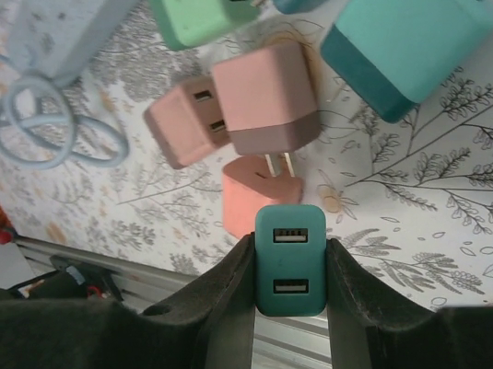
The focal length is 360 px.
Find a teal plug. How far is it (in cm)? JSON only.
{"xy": [289, 259], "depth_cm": 12.9}
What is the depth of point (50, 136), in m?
0.38
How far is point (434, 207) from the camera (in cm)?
16.4
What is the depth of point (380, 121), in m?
0.16
